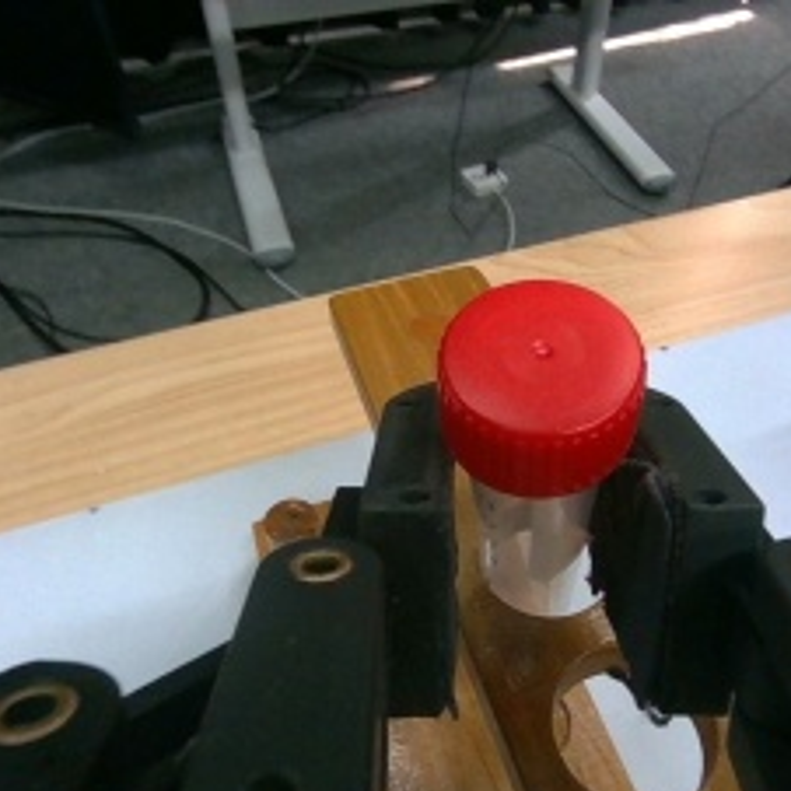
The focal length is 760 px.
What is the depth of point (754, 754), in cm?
7.0
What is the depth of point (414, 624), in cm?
7.9
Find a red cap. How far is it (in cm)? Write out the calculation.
Location: (540, 348)
Edges: (540, 281), (540, 495)
Size in the image = 495 - 281 = 214 px
Actual size ≈ 2.2 cm
Depth = focal length * actual size / size in the image = 760 * 2.2 / 214 = 7.8 cm
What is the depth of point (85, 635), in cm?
20.3
